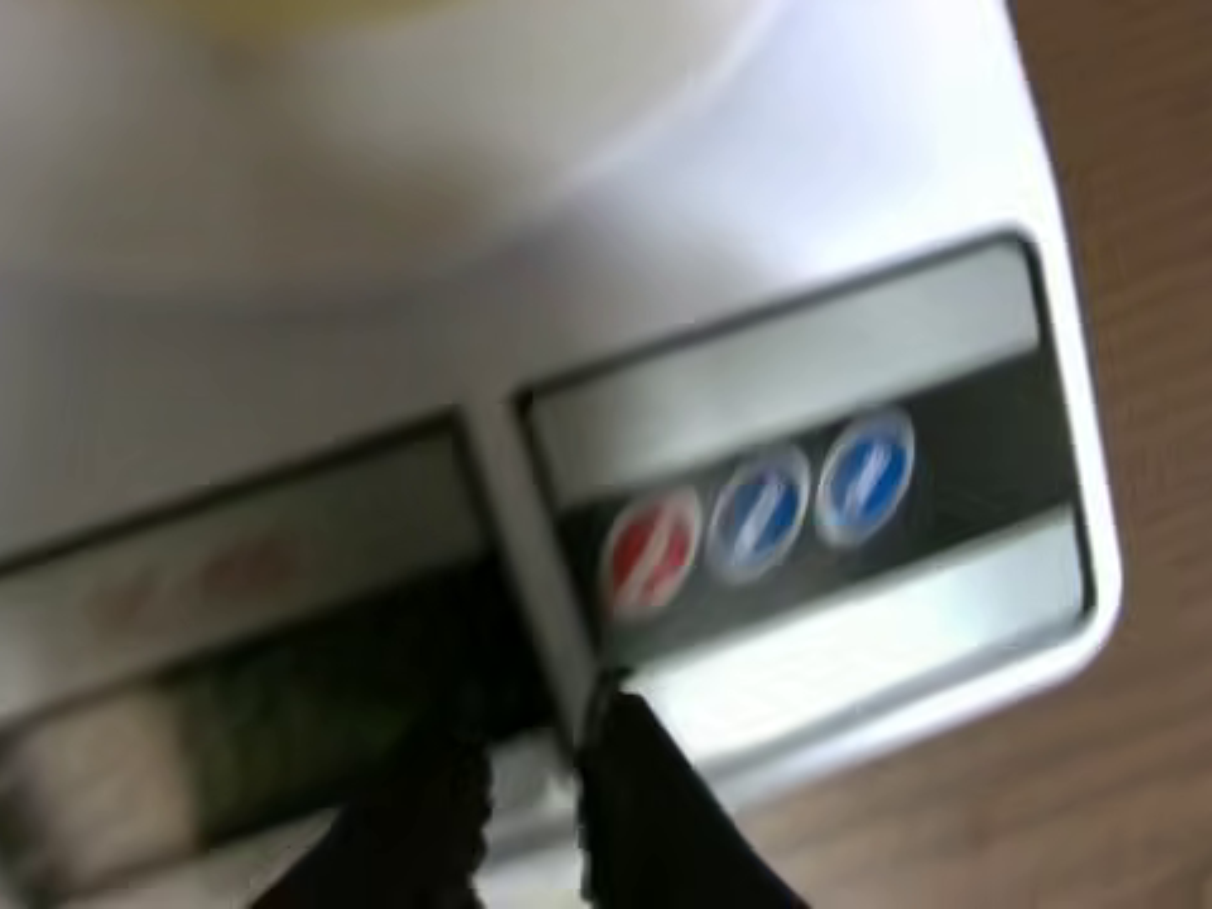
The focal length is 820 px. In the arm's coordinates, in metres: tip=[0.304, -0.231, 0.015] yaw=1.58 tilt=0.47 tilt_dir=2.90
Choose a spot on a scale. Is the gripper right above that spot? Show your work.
Scale: at (720, 420)
Where the gripper would land: (530, 735)
Offset right in the picture ≈ 0.021 m
Offset up in the picture ≈ 0.038 m
Picture right, in the arm's axes = (cos(yaw), sin(yaw)) = (cos(1.58), sin(1.58)) = (-0.009, 1.000)
Picture up, in the arm's axes = (-sin(yaw), cos(yaw)) = (-1.000, -0.009)
Move = offset right × picture right + offset up × picture up = 0.021 × (-0.009, 1.000) + 0.038 × (-1.000, -0.009) = (-0.038, 0.021) m
Goal = tip + move = (0.304, -0.231) + (-0.038, 0.021) = (0.266, -0.210) m
Distance to move = √((-0.038)² + 0.021²) = 0.043 m
Lined up (within 0.02 m)? 0.043 ≥ 0.02, so no
